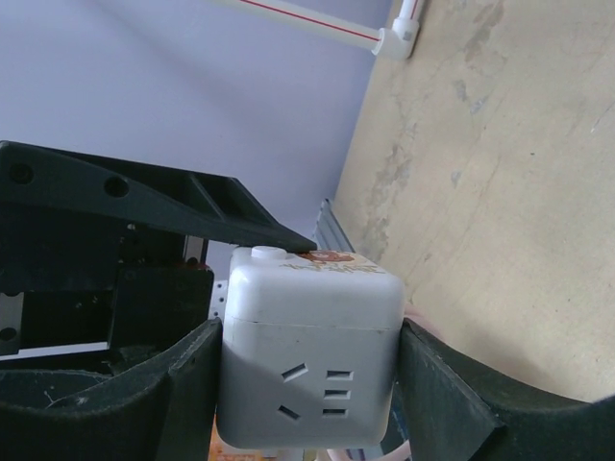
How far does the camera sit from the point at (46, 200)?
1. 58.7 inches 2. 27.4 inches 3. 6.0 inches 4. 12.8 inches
3
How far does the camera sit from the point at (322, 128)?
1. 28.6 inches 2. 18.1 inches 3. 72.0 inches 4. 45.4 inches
1
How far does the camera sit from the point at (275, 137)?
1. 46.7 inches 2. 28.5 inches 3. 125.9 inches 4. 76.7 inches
2
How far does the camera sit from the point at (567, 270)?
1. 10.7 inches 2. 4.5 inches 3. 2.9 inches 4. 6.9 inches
1
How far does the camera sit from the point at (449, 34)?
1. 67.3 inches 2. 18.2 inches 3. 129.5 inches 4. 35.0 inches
2
